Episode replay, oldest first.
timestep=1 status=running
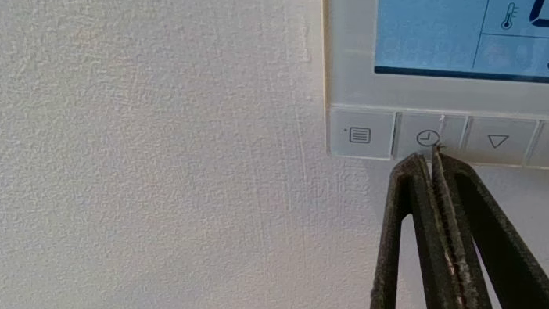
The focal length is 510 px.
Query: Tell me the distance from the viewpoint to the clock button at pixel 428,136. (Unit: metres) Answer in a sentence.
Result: The clock button at pixel 428,136 sits about 0.114 metres away.
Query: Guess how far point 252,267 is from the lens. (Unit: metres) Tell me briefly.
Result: Depth: 0.188 metres.
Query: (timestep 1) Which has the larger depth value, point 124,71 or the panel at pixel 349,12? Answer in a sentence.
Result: The farther one is point 124,71.
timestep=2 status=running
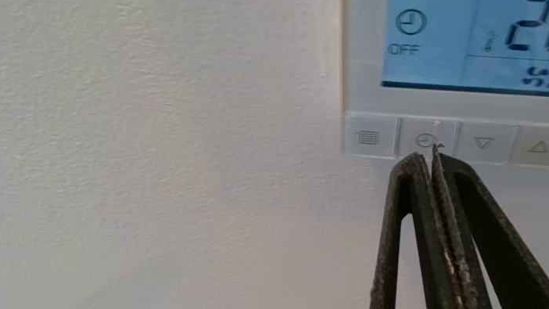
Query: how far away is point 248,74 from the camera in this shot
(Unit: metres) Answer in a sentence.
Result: It's 0.155 metres away.
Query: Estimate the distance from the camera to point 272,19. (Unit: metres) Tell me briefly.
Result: Estimated at 0.142 metres.
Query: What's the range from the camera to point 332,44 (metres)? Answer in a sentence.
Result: Its depth is about 0.143 metres.
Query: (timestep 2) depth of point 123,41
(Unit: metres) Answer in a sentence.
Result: The camera is 0.155 metres from point 123,41.
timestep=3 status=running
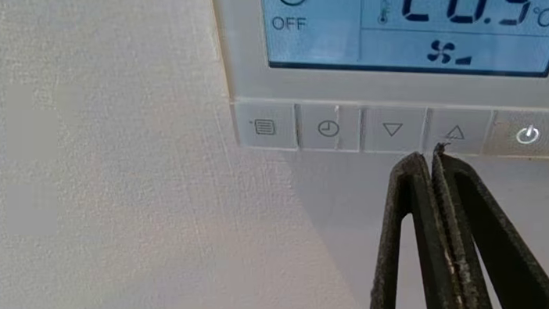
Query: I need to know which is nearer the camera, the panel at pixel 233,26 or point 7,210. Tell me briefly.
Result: the panel at pixel 233,26
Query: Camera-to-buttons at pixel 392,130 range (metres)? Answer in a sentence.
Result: The buttons at pixel 392,130 sit about 0.125 metres away.
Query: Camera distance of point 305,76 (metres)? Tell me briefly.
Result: Estimated at 0.119 metres.
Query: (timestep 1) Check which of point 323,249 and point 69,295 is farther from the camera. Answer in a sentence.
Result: Point 69,295 is further.
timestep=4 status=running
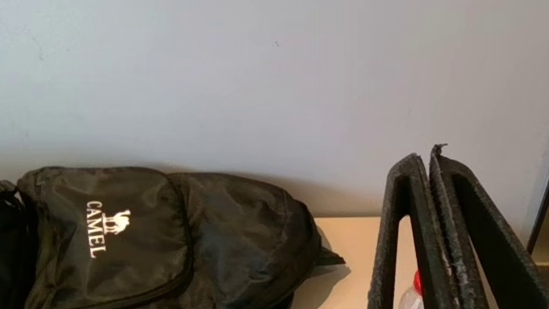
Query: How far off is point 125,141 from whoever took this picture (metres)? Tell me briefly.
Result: Looks like 0.755 metres.
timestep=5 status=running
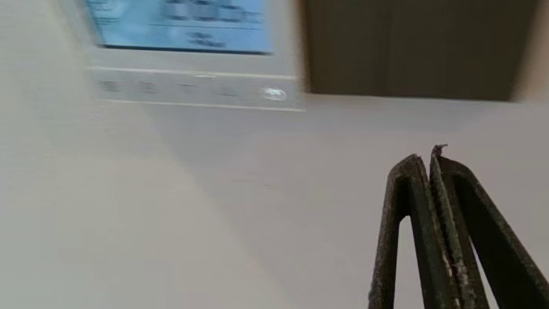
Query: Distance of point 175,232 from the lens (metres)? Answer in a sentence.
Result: I'd estimate 0.296 metres.
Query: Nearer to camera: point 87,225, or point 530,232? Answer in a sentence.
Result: Point 530,232 sits closer.
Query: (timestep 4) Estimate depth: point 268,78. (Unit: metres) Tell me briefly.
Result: Somewhere near 0.642 metres.
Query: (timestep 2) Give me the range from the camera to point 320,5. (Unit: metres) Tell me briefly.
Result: Approximately 0.137 metres.
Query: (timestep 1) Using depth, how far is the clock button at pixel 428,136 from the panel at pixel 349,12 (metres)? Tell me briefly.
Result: Best guess: 0.035 metres.
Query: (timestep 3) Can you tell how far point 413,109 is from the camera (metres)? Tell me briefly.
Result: Roughly 0.121 metres from the viewpoint.
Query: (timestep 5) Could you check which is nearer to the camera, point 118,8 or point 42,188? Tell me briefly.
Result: Closer: point 118,8
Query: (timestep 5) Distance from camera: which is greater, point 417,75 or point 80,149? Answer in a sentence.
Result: That would be point 80,149.
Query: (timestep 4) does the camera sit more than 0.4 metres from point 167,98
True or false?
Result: true
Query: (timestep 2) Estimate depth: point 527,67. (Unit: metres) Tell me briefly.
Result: Roughly 0.119 metres.
